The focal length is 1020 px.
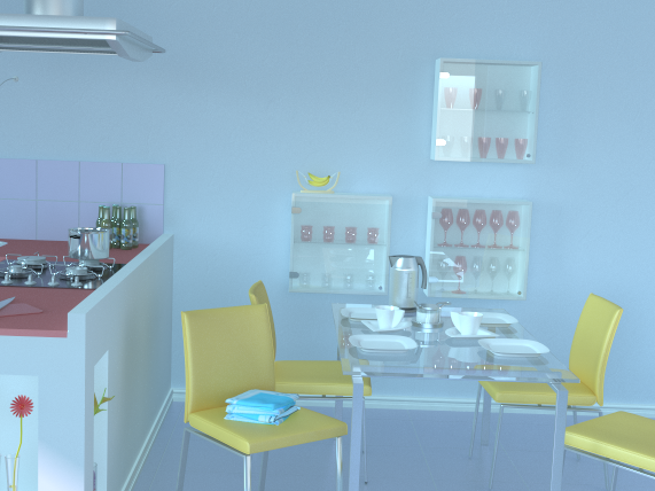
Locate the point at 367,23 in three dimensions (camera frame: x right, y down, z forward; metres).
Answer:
(0.18, -1.01, 4.63)

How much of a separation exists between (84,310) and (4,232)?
6.75 feet

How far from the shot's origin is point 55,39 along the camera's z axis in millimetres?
3382

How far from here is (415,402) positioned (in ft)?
15.9

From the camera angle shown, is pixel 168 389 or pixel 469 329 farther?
pixel 168 389

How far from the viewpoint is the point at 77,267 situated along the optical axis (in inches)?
145

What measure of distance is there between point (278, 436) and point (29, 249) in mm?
1774

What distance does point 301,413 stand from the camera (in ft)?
11.1

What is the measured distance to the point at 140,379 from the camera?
3.83 meters

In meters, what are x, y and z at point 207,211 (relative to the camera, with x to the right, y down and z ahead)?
(-0.56, -0.16, 4.72)

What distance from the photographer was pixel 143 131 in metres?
4.67

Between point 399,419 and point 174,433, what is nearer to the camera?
point 174,433

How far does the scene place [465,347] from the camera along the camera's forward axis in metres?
3.53

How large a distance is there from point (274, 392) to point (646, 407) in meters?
2.27

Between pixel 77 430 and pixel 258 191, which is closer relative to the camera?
pixel 77 430

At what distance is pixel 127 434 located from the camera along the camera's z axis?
11.7 ft

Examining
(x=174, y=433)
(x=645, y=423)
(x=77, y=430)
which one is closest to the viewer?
(x=77, y=430)

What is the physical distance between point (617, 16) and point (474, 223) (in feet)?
3.76

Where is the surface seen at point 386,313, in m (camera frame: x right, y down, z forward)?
(0.21, 0.25, 3.71)

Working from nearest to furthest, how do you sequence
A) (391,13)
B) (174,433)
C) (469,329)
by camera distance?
(469,329)
(174,433)
(391,13)

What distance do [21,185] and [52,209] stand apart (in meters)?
0.18

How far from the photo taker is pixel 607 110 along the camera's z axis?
471cm

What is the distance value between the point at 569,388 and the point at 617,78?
159 cm
